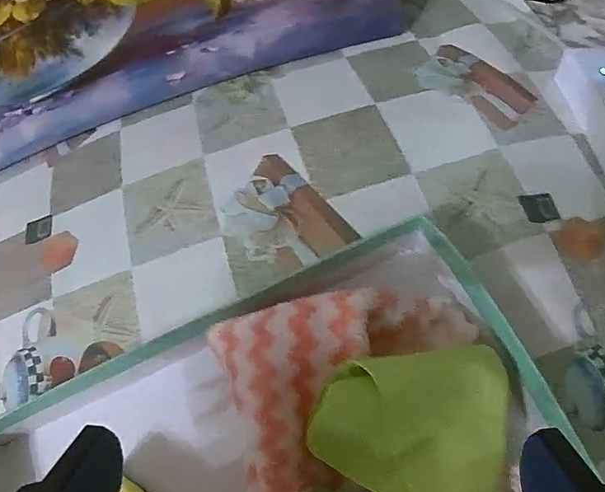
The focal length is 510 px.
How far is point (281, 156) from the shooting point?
33.8cm

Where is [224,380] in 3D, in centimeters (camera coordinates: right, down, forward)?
(-4.3, 7.2, 26.6)

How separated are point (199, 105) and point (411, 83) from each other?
163 mm

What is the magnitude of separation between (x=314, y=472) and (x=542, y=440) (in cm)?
13.2

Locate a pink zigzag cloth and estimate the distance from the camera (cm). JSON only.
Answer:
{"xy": [292, 363], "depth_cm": 21.2}

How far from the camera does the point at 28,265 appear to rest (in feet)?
1.087

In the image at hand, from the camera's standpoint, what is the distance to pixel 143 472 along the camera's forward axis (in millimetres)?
246

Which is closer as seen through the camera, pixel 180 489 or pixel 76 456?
pixel 76 456

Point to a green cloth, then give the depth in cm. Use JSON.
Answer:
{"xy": [414, 430], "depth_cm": 19.5}

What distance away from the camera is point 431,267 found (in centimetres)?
27.1

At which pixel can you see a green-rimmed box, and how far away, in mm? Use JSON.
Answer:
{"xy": [463, 272], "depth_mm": 256}

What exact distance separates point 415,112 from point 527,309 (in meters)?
0.159

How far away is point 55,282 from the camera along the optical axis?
0.320 m

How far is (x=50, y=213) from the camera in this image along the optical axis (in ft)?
1.149

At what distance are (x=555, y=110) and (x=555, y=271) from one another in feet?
0.453

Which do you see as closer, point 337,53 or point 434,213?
point 434,213

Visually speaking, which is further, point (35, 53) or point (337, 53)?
point (337, 53)

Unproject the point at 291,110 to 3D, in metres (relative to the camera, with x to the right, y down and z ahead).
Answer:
(-0.008, -0.099, 0.362)

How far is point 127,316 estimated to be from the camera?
0.979ft

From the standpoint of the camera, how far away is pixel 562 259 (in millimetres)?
276
